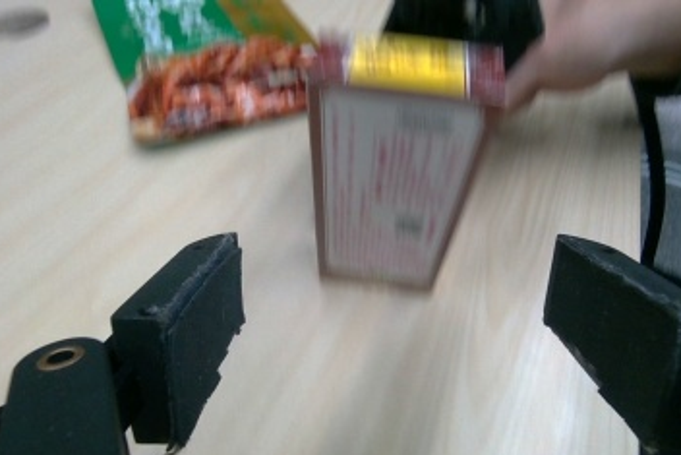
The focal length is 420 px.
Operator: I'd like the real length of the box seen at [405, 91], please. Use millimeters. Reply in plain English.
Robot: The maximum extent of the box seen at [405, 91] is roughly 120 millimeters.
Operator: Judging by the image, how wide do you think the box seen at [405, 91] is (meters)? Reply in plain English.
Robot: The box seen at [405, 91] measures 0.058 meters across.
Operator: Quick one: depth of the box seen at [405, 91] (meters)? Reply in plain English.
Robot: The range from the camera to the box seen at [405, 91] is 0.129 meters.
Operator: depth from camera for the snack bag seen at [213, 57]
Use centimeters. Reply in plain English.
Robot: Relative to the camera, the snack bag seen at [213, 57] sits at a depth of 32.4 centimeters.
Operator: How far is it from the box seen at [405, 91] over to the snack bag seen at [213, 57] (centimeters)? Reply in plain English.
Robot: The straight-line distance between the box seen at [405, 91] and the snack bag seen at [213, 57] is 25.0 centimeters.
